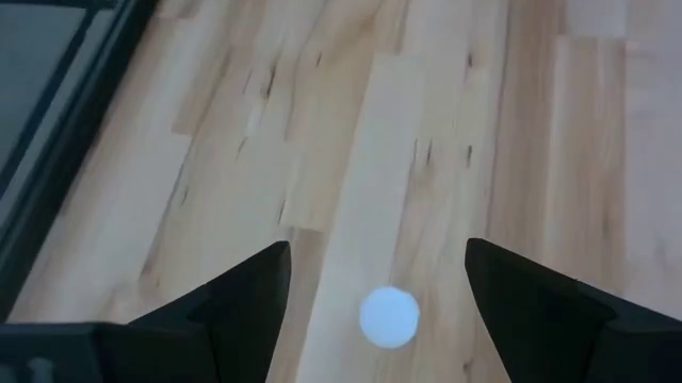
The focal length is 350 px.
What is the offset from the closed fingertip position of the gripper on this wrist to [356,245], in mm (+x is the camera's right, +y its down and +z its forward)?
(-2, 14, 120)

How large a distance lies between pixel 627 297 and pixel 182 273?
0.918ft

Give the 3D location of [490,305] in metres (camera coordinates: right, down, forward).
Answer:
(0.038, 0.029, 0.090)

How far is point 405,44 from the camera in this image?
0.27 m

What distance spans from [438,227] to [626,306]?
16.2 centimetres

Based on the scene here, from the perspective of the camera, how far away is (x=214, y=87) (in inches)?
11.60

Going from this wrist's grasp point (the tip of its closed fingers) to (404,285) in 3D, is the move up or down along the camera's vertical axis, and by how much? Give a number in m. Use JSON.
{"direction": "down", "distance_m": 0.038}

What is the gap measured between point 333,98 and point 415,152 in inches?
3.11

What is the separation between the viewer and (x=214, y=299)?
0.07m

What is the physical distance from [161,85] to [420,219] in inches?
10.03

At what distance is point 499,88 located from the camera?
0.25 metres

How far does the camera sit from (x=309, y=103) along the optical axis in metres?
0.27

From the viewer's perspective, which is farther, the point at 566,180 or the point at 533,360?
the point at 566,180

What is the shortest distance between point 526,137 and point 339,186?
132 millimetres

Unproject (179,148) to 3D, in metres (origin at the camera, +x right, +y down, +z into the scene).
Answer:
(-0.134, -0.038, 0.280)

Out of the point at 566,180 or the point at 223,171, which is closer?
the point at 566,180

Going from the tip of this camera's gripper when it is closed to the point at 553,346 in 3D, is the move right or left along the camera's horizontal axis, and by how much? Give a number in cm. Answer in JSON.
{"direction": "right", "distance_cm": 3.1}

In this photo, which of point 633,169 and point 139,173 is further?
point 139,173

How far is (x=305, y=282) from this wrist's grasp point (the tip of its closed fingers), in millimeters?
129

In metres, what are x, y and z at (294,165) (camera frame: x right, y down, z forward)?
(-0.037, -0.022, 0.257)

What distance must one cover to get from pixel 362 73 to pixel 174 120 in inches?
6.41

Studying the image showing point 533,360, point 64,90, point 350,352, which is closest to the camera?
point 533,360

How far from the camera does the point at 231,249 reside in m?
0.24

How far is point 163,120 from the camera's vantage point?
29.3 centimetres

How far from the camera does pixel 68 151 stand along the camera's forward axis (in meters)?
0.29

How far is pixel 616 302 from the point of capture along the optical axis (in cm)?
6.4

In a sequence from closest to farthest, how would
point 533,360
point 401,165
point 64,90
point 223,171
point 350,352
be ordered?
point 533,360 → point 350,352 → point 401,165 → point 223,171 → point 64,90
